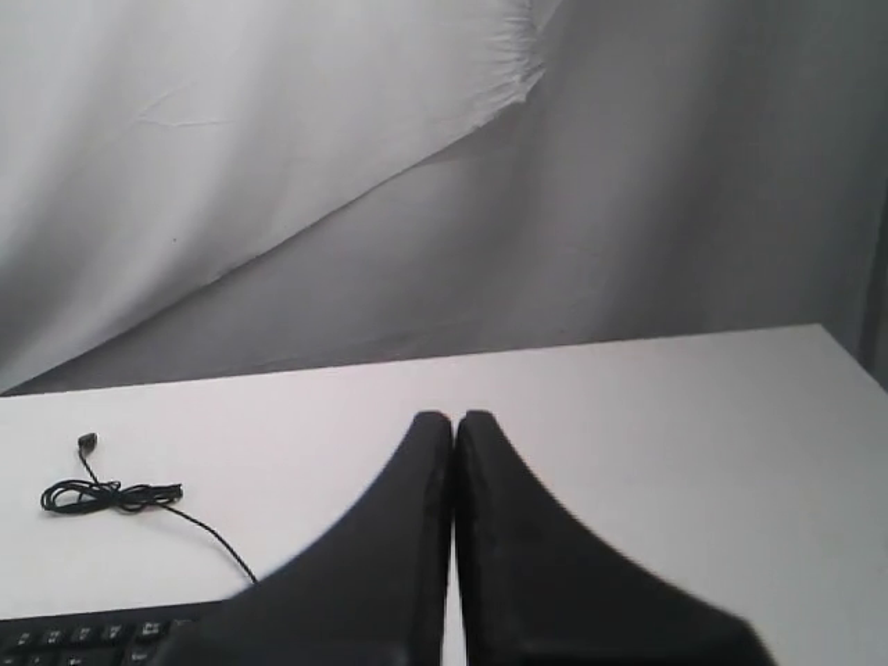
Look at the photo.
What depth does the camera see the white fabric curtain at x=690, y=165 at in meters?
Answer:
About 0.897 m from the camera.
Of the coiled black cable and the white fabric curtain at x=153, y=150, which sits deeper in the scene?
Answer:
The white fabric curtain lies farther out.
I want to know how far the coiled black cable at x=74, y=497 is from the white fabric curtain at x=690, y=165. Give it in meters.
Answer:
They're about 0.785 m apart.
